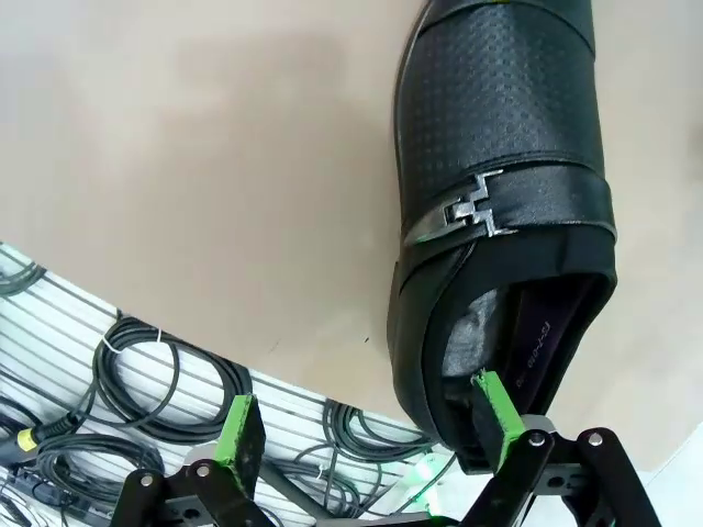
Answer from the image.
From this vantage point, how far off is the surface at (97, 499)? In mm, please. Answer: The surface at (97, 499) sits about 458 millimeters away.
Compute the depth of the surface at (280, 155) in camera coordinates. In mm, please. Answer: Looks like 179 millimeters.
How far does the camera sit from the surface at (484, 53)? In mm, please. Answer: Depth: 136 millimeters.
